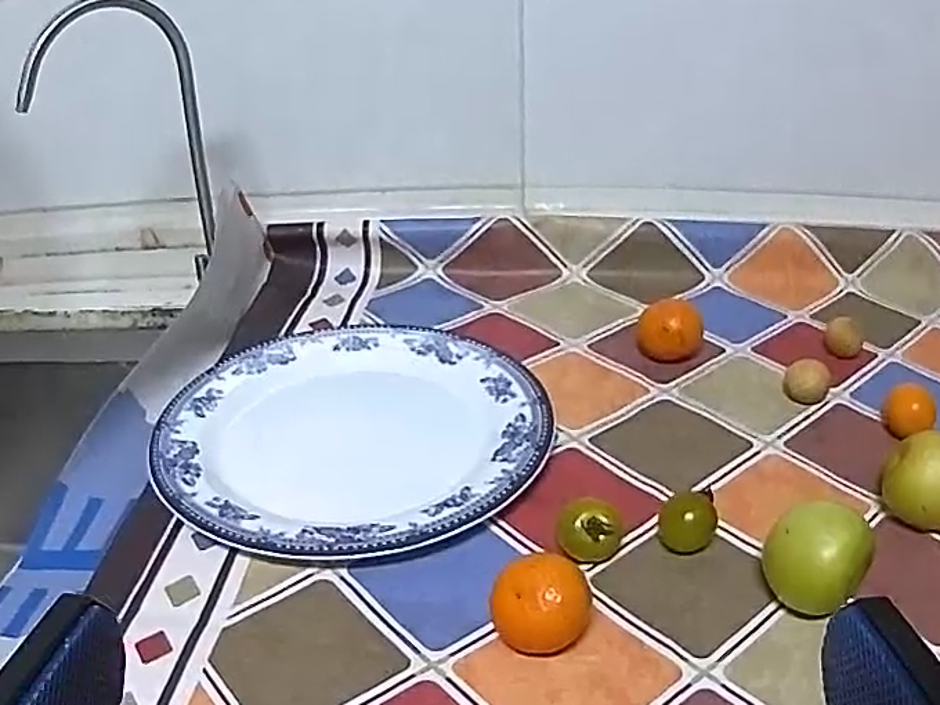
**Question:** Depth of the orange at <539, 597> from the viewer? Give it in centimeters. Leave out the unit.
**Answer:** 32.0

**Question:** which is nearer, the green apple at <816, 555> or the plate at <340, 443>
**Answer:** green apple

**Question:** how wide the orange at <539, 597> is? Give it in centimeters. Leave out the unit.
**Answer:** 4.0

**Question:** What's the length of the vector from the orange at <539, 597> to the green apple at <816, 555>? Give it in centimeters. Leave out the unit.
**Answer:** 11.6

